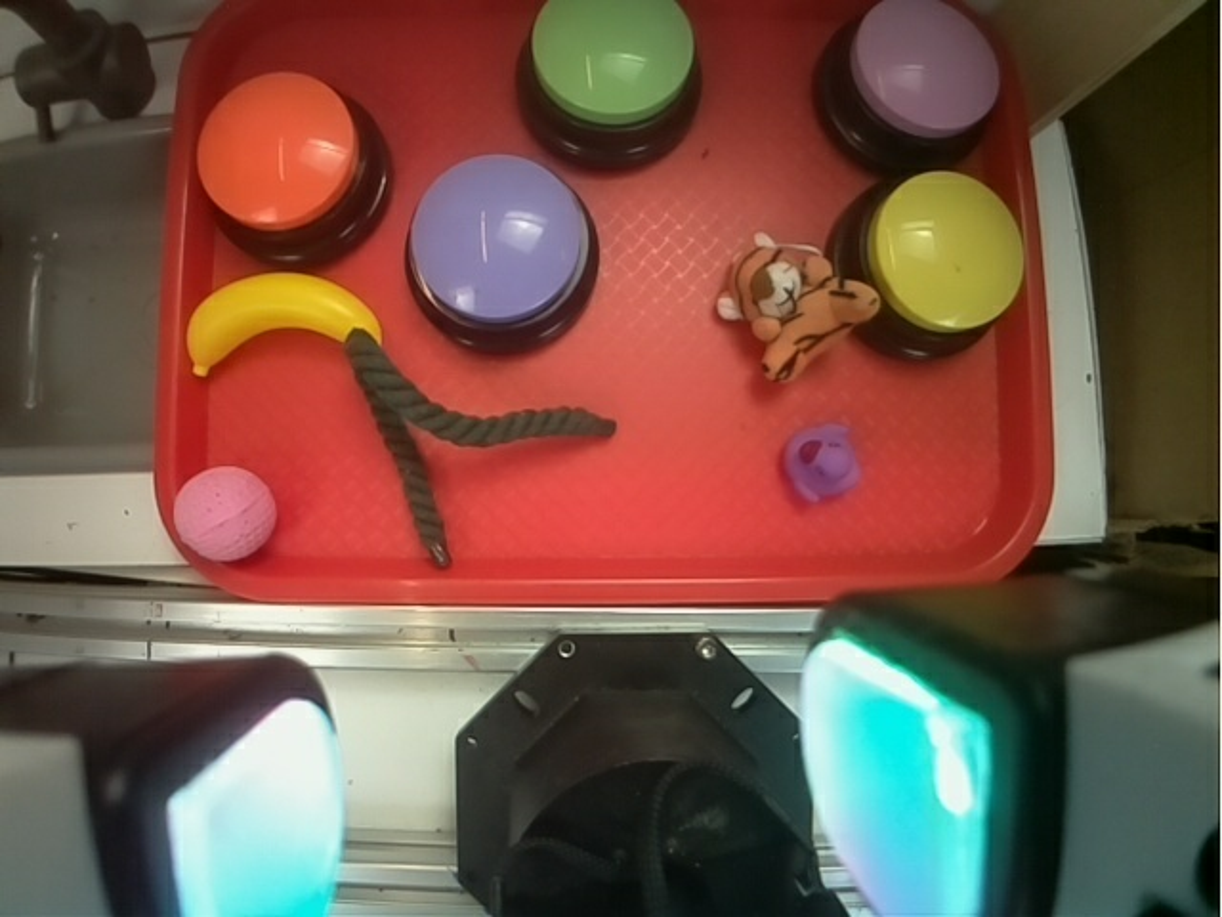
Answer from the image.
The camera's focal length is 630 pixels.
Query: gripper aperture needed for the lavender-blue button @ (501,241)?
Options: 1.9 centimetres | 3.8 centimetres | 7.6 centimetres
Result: 7.6 centimetres
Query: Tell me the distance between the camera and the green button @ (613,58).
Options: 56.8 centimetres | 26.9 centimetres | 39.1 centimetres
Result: 26.9 centimetres
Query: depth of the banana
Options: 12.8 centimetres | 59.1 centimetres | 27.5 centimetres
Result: 27.5 centimetres
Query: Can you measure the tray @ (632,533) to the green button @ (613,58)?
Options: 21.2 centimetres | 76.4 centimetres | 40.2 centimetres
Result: 21.2 centimetres
